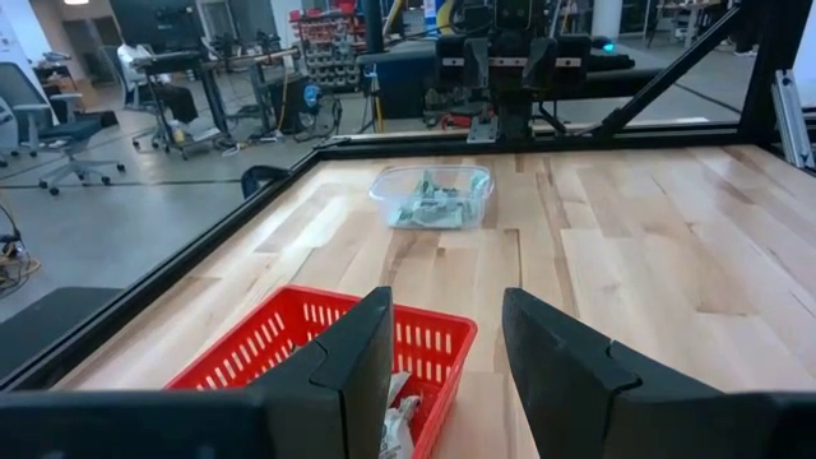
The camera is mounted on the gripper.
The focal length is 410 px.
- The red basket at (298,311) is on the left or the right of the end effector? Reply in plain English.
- For alignment with the red basket at (298,311), the direction of travel is left.
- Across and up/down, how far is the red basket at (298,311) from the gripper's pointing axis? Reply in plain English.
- The in-plane displacement from the gripper axis to the red basket at (298,311) amounts to 3.8 in to the left and 4.3 in down.
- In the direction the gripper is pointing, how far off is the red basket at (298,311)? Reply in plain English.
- The axial distance from the jaws to the red basket at (298,311) is 7.0 in.
